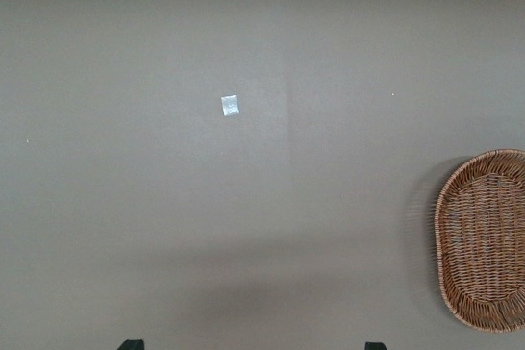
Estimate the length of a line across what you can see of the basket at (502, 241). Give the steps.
Real size ≈ 29.2 cm
Endpoints: (500, 150), (504, 331)
Size in the image = sqrt((504 - 500)^2 + (331 - 150)^2) = 181 px
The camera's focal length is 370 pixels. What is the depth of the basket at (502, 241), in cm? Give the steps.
Distance from the camera = focal length * real size / size in the image = 370 * 29.2 / 181 = 59.7 cm
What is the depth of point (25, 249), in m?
0.594
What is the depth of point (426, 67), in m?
0.595
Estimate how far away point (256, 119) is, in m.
0.590
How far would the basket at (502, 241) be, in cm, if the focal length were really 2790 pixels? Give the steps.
Distance from the camera = focal length * real size / size in the image = 2790 * 29.2 / 181 = 450.1 cm
